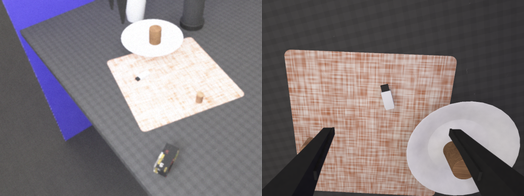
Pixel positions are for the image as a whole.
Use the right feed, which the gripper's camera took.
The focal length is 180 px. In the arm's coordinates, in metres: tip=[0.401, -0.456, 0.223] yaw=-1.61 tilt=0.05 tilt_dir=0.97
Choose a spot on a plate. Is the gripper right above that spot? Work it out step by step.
Plate: at (436, 136)
Going straight down, the gripper lands at: (388, 63)
Gap right in the picture ≈ 0.102 m
Gap up in the picture ≈ -0.142 m
Picture right, in the arm's axes = (cos(yaw), sin(yaw)) = (cos(-1.61), sin(-1.61)) = (-0.039, -0.999)
Picture up, in the arm's axes = (-sin(yaw), cos(yaw)) = (0.999, -0.039)
Move = gap right × picture right + gap up × picture up = 0.102 × (-0.039, -0.999) + (-0.142) × (0.999, -0.039) = (-0.146, -0.096) m
Target = tip + move = (0.401, -0.456) + (-0.146, -0.096) = (0.255, -0.552) m
Length of the move = √((-0.146)² + (-0.096)²) = 0.175 m
Lined up (within 0.02 m)? 0.175 ≥ 0.02, so no
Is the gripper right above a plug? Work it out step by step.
Plug: at (387, 97)
Going straight down, the gripper lands at: (388, 63)
Gap right in the picture ≈ 0.000 m
Gap up in the picture ≈ -0.060 m
Picture right, in the arm's axes = (cos(yaw), sin(yaw)) = (cos(-1.61), sin(-1.61)) = (-0.039, -0.999)
Picture up, in the arm's axes = (-sin(yaw), cos(yaw)) = (0.999, -0.039)
Move = gap right × picture right + gap up × picture up = 0.000 × (-0.039, -0.999) + (-0.060) × (0.999, -0.039) = (-0.060, 0.002) m
Target = tip + move = (0.401, -0.456) + (-0.060, 0.002) = (0.341, -0.454) m
Length of the move = √((-0.060)² + 0.002²) = 0.060 m
Lined up (within 0.02 m)? 0.060 ≥ 0.02, so no
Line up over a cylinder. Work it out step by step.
Cylinder: at (456, 161)
Going straight down, the gripper lands at: (388, 63)
Gap right in the picture ≈ 0.123 m
Gap up in the picture ≈ -0.157 m
Picture right, in the arm's axes = (cos(yaw), sin(yaw)) = (cos(-1.61), sin(-1.61)) = (-0.039, -0.999)
Picture up, in the arm's axes = (-sin(yaw), cos(yaw)) = (0.999, -0.039)
Move = gap right × picture right + gap up × picture up = 0.123 × (-0.039, -0.999) + (-0.157) × (0.999, -0.039) = (-0.162, -0.117) m
Target = tip + move = (0.401, -0.456) + (-0.162, -0.117) = (0.239, -0.573) m
Length of the move = √((-0.162)² + (-0.117)²) = 0.200 m
Lined up before the move (within 0.02 m)? 0.200 ≥ 0.02, so no
